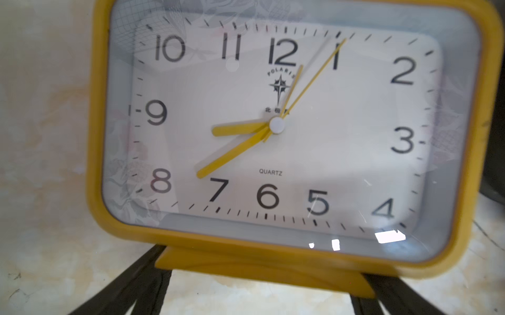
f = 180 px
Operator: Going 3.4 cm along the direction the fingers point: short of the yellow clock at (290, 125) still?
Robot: no
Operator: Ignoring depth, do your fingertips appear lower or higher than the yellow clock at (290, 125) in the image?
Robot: lower
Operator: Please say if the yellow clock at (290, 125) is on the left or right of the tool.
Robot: right
